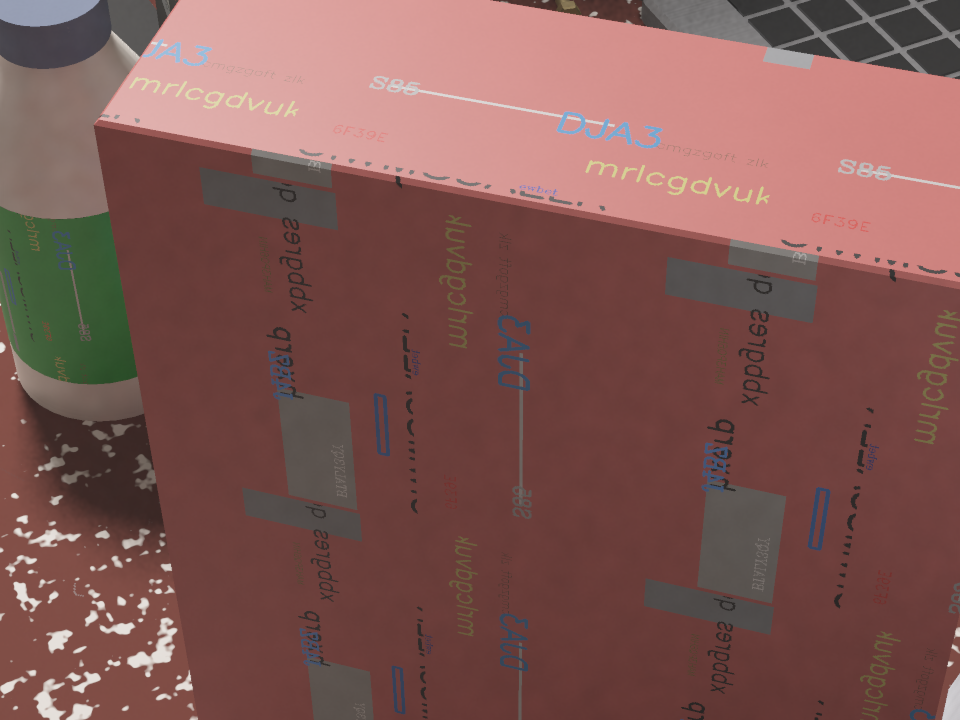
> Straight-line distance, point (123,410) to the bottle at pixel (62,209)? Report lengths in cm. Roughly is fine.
8 centimetres or so.
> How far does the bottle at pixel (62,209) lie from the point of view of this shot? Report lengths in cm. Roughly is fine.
It's roughly 55 centimetres from the lens.
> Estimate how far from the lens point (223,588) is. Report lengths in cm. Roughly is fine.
Somewhere near 46 centimetres.
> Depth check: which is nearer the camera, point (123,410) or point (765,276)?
Looks like point (765,276).
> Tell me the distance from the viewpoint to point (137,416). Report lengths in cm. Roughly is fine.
61 centimetres.
